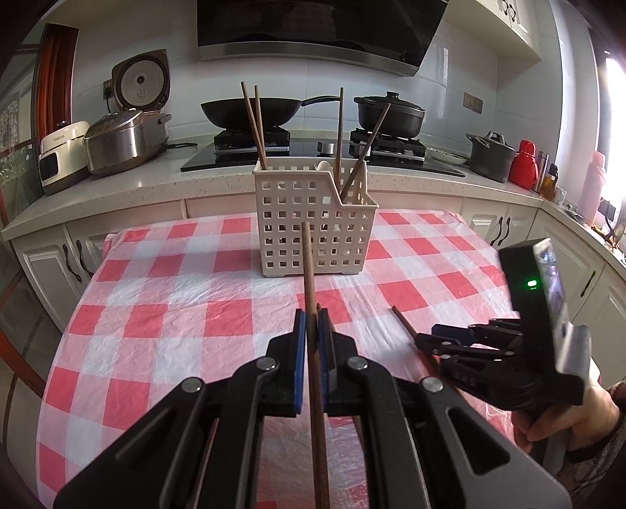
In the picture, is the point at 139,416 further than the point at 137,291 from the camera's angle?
No

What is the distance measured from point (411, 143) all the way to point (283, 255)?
25.93 inches

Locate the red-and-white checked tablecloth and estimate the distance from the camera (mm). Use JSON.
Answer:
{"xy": [164, 297], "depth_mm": 279}

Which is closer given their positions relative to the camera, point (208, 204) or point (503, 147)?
point (208, 204)

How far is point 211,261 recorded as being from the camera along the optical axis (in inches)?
13.84

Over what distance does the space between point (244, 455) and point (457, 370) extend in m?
0.155

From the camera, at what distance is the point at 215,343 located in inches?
9.17

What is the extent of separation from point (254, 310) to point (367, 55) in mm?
1018

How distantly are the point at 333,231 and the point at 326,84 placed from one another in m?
0.891

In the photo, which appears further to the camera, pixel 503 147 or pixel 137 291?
pixel 503 147

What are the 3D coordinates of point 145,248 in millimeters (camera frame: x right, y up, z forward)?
(-310, 18, 373)

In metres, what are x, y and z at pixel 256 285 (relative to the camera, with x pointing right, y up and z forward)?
(-0.074, -0.037, 0.315)

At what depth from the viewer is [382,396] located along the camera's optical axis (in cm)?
6.5

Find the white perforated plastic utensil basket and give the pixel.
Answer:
(313, 219)

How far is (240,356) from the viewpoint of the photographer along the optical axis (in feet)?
0.733

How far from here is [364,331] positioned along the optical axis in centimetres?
26.0

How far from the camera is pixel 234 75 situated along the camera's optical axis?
73.5 centimetres

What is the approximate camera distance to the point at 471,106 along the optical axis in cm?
97.4

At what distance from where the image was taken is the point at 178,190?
411mm
